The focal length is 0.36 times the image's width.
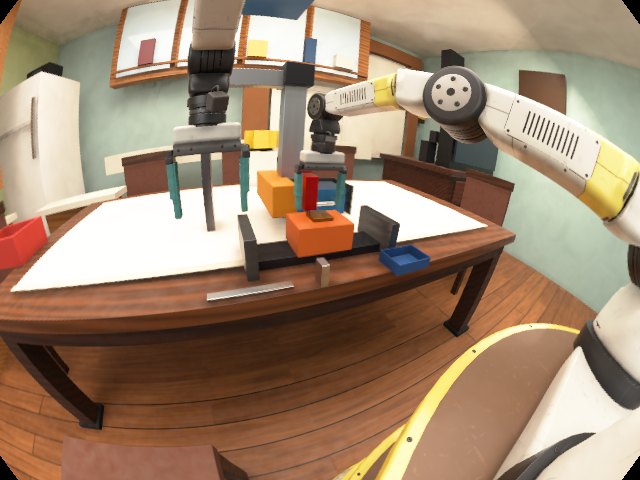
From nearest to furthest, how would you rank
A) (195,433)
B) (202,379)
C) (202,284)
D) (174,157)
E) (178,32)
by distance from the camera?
1. (174,157)
2. (202,284)
3. (195,433)
4. (202,379)
5. (178,32)

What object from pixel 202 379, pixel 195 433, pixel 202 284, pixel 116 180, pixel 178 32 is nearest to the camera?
pixel 202 284

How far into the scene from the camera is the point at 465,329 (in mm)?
1331

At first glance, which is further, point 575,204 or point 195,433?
point 575,204

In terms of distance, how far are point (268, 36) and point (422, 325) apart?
3.274m

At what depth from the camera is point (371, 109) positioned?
0.410 meters

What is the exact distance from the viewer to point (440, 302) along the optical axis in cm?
165.7

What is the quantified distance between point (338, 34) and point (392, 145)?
2.017 meters

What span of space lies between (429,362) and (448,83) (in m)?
1.388

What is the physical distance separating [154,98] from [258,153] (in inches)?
90.33

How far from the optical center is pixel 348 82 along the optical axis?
260.4 centimetres

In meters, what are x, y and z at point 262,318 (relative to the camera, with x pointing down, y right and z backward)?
(0.196, -0.144, -0.547)

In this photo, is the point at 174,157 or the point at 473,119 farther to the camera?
the point at 174,157

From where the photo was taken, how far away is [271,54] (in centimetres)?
205.4

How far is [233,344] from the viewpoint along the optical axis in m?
1.204

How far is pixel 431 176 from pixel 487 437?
2.530 metres

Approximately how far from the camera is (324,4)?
1.865 meters

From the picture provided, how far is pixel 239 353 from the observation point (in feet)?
3.780

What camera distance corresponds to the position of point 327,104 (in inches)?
18.76

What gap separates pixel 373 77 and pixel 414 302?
3251 millimetres

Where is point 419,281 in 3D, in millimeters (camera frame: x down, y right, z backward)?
(146, 350, -759)

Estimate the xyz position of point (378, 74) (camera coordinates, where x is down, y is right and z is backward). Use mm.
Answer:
(-2591, 916, -2920)

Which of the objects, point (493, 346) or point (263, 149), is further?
point (263, 149)
